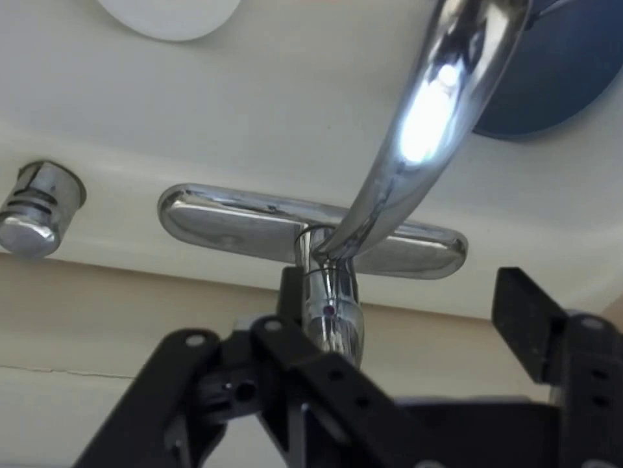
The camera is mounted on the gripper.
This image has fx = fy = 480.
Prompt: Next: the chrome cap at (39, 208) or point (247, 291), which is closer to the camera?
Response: I'd say the chrome cap at (39, 208).

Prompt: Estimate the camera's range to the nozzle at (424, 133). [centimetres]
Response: Close to 16.1cm.

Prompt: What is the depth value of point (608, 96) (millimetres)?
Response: It's roughly 453mm from the lens.

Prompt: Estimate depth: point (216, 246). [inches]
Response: 15.1in from the camera.

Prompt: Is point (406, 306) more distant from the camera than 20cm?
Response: Yes.

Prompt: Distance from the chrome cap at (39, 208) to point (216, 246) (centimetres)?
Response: Best guess: 12.6cm.

